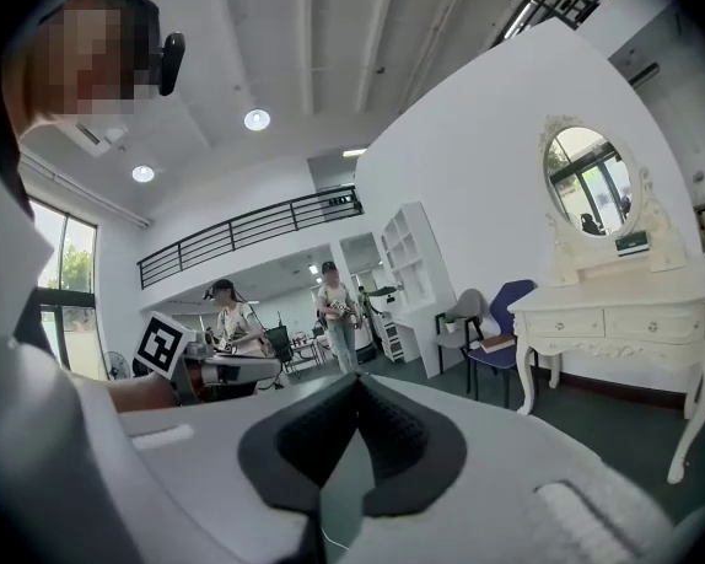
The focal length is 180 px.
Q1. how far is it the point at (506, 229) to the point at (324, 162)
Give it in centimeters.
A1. 464cm.

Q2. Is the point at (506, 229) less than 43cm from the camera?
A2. No.

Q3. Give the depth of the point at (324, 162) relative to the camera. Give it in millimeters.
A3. 4361mm.

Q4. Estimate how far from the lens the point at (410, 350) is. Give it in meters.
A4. 2.31m.

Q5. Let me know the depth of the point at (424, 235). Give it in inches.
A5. 75in.

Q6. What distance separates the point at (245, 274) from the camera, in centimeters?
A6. 382cm.

